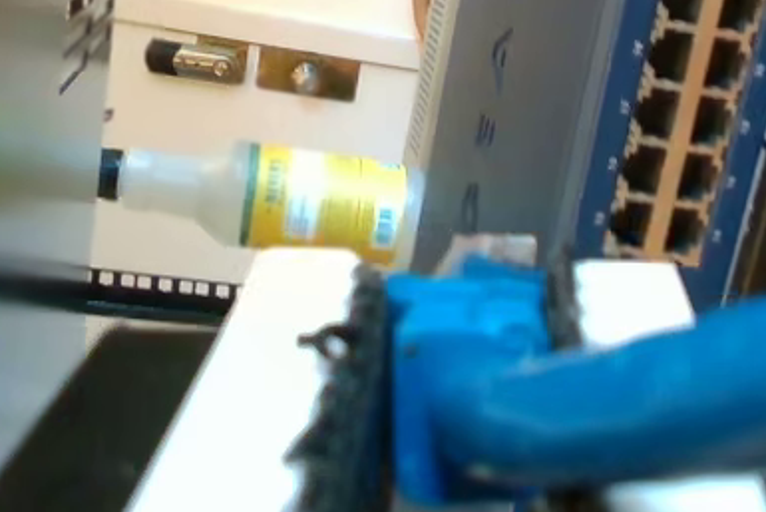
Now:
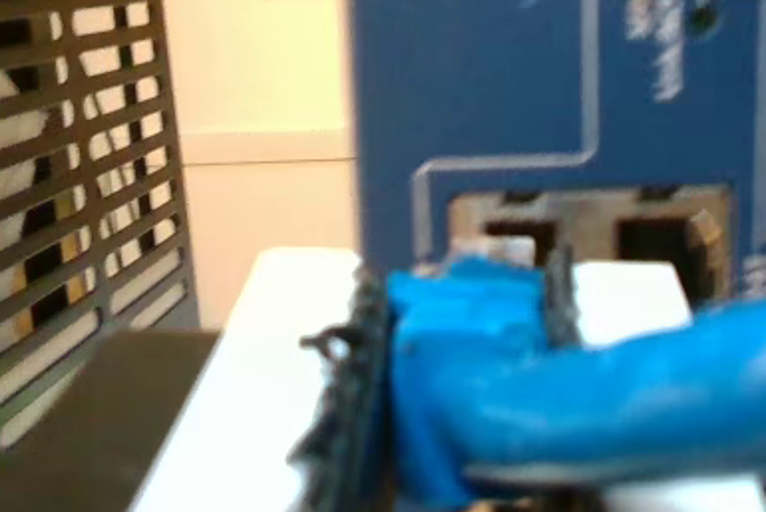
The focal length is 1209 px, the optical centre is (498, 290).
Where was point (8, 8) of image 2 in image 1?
out of view
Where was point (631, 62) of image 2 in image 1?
out of view
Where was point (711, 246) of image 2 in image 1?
out of view
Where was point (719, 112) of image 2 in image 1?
out of view
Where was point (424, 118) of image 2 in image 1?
out of view
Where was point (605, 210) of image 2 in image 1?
out of view
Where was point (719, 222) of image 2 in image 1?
out of view
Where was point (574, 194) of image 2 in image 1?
out of view
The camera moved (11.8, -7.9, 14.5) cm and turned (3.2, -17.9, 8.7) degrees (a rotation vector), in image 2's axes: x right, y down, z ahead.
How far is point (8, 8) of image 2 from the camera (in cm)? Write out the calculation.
In image 1: out of view, so can't triangulate
Estimated depth ≈ 35.4 cm
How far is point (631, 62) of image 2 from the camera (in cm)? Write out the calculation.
In image 1: out of view, so can't triangulate
Estimated depth ≈ 10.8 cm
